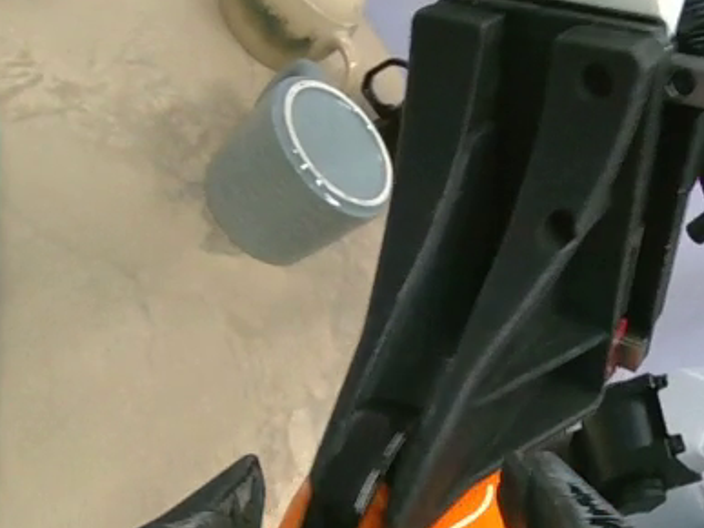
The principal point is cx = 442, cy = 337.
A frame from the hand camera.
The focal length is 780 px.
Report x, y, z in inches for the grey ribbed cup, relative to the camera, with axes x right, y down, z forward.

(-3.3, -3.7, 18.1)

